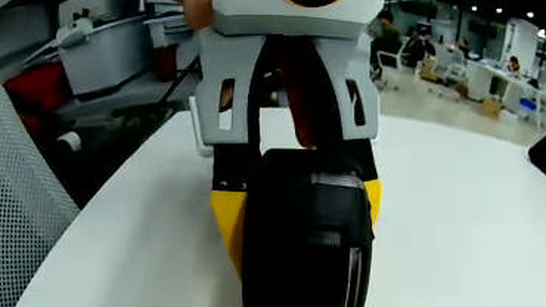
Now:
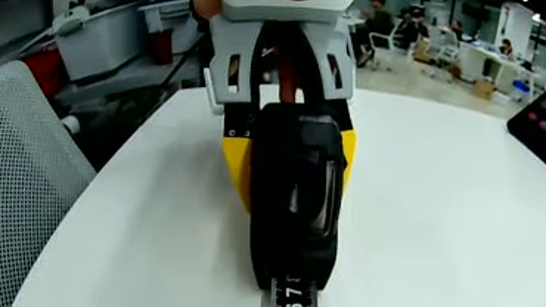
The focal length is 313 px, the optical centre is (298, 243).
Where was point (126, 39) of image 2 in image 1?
[130, 53]
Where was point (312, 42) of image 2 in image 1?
[327, 63]
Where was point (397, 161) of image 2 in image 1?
[419, 201]
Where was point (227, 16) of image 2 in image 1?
[220, 29]
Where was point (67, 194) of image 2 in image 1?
[46, 233]
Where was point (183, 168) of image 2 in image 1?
[178, 206]
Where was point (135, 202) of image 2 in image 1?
[120, 249]
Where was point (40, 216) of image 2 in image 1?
[19, 256]
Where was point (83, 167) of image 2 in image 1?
[64, 204]
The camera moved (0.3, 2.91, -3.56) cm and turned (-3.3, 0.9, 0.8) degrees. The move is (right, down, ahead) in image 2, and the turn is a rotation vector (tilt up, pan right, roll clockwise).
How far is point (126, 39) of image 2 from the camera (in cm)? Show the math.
Same point in image 1: (130, 53)
Lens distortion: too large to triangulate
Estimated depth: about 94.3 cm
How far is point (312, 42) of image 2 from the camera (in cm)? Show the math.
Same point in image 1: (327, 63)
Lens distortion: too large to triangulate
Estimated depth: about 17.9 cm
